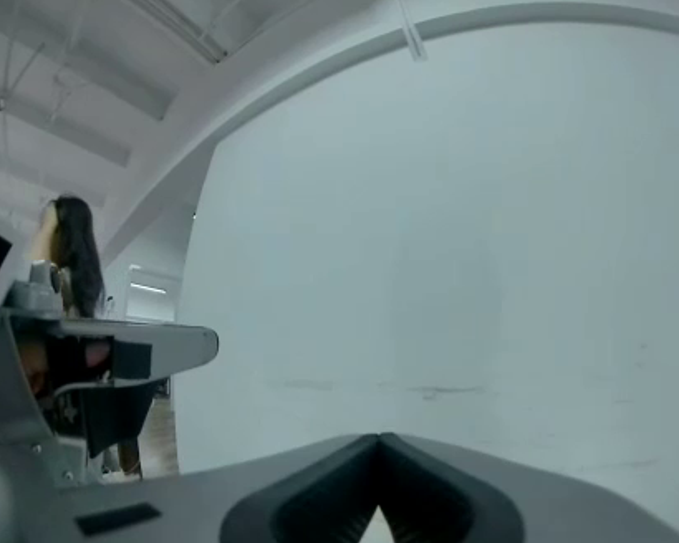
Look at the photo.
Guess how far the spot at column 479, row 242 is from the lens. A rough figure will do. I'd say 0.43 metres.
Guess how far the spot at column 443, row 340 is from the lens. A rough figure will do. I'd say 0.41 metres.
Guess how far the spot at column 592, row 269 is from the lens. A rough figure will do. I'd say 0.31 metres.
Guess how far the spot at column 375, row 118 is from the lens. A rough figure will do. I'd say 0.68 metres.
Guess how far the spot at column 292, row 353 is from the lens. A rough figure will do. I'd say 0.58 metres.
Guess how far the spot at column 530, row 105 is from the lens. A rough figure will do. I'd say 0.45 metres.
